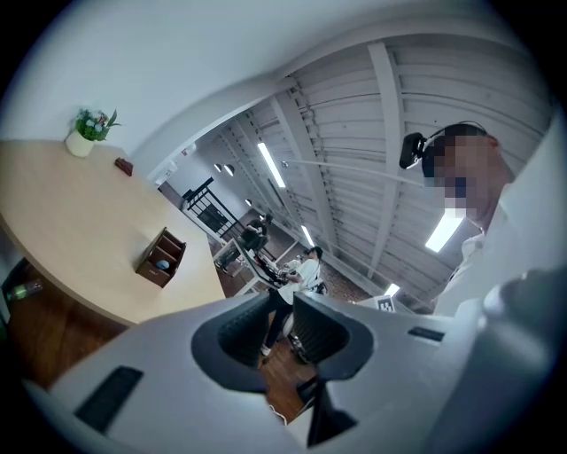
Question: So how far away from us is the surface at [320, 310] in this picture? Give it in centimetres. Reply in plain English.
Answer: The surface at [320, 310] is at a depth of 7.3 cm.

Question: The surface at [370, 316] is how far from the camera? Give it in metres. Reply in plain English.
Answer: From the lens, the surface at [370, 316] is about 0.059 m away.

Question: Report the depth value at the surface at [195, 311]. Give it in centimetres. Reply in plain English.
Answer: The surface at [195, 311] lies at roughly 6.3 cm from the camera.

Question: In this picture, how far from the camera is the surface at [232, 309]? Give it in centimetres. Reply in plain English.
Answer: The camera is separated from the surface at [232, 309] by 7.1 cm.

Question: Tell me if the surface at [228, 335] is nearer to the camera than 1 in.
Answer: no

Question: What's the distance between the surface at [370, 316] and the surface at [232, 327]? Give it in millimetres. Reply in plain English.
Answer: Measured point to point, the surface at [370, 316] and the surface at [232, 327] are 79 mm apart.

